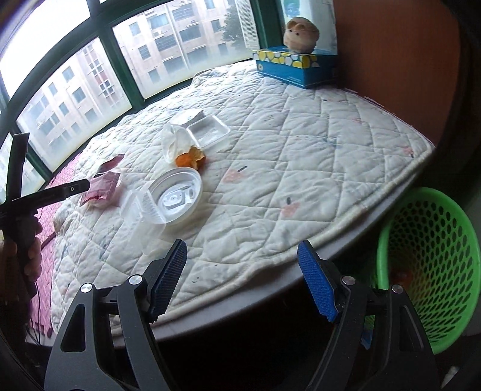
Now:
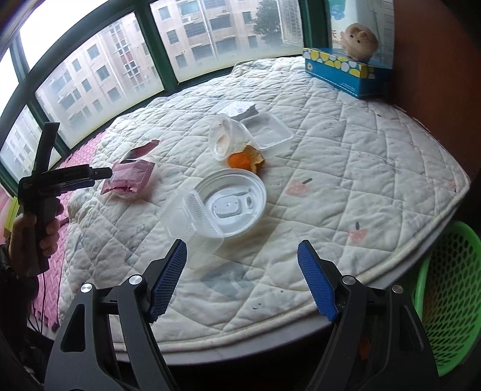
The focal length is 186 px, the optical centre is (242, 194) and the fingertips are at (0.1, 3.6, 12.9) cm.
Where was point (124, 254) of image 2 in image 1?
[99, 252]
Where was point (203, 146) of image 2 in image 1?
[160, 153]
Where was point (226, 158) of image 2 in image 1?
[174, 160]
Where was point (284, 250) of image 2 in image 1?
[217, 229]
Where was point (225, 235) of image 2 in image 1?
[168, 222]
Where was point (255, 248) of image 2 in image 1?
[195, 231]
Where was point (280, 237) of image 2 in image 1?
[215, 218]
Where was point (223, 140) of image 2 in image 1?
[173, 146]
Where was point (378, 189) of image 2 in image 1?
[314, 165]
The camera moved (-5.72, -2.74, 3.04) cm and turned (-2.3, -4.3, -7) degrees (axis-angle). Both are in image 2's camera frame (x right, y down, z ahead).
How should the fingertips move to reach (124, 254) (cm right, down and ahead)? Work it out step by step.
Same point in image 1: (99, 252)
Lens distortion: noticeable, but triangulation still works here
Without the rotation = (99, 252) rotated by (2.3, 4.3, 7) degrees = (116, 225)
Shift in y = 225 - 254 = -29 px
Pixels from centre = 225 - 194 = 31 px
Depth = (focal length * move down - pixels from centre * move ahead) / shift = (186 * (-2.74) - 31 * 3.04) / (-29) = (-509.64 - 94.24) / (-29) = -603.88 / (-29) = 20.8 cm
Right of the camera ≈ -16.1 cm
Down from the camera ≈ 8.3 cm
From the fingertips = (right, down, depth) - fingertips = (-16.1, 8.3, 20.8) - (0.1, 3.6, 12.9) = (-16.2, 4.7, 7.9) cm
Between the fingers? no
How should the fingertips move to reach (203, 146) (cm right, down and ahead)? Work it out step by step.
Same point in image 1: (160, 153)
Lens distortion: too large to triangulate
Estimated depth ≈ 31.5 cm
Right of the camera ≈ -6.9 cm
Down from the camera ≈ -8.4 cm
From the fingertips = (right, down, depth) - fingertips = (-6.9, -8.4, 31.5) - (0.1, 3.6, 12.9) = (-7.0, -12.0, 18.6) cm
Between the fingers? no
